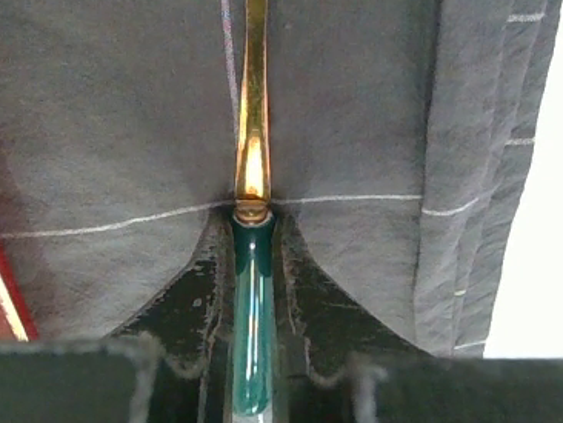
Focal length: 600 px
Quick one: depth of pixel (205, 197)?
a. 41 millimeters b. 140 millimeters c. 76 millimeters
b. 140 millimeters
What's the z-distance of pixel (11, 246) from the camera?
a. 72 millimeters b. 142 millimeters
b. 142 millimeters
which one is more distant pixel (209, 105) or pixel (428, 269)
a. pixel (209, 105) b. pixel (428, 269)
b. pixel (428, 269)
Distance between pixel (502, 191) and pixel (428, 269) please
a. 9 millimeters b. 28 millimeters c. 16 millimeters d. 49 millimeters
b. 28 millimeters
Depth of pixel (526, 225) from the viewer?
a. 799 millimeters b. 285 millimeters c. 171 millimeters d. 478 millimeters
c. 171 millimeters
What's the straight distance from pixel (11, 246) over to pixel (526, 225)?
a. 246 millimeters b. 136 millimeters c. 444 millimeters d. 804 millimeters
b. 136 millimeters
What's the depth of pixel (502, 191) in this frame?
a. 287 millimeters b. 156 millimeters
b. 156 millimeters
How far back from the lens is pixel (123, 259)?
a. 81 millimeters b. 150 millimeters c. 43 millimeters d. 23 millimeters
b. 150 millimeters
